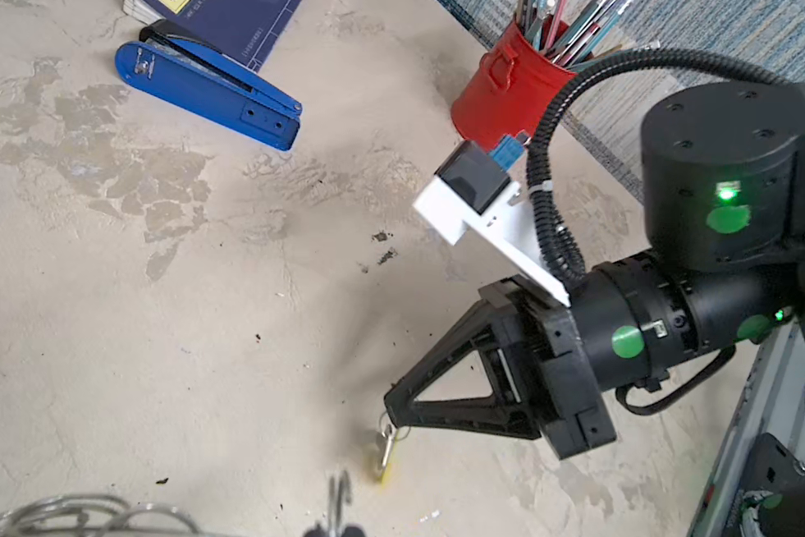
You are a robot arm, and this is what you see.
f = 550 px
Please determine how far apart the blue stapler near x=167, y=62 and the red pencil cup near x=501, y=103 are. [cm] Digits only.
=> 32.1
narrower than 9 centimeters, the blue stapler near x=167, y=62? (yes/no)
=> yes
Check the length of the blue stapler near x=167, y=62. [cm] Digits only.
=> 14.6
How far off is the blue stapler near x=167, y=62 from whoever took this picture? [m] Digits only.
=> 0.445
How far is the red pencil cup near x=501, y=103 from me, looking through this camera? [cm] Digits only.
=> 55.3
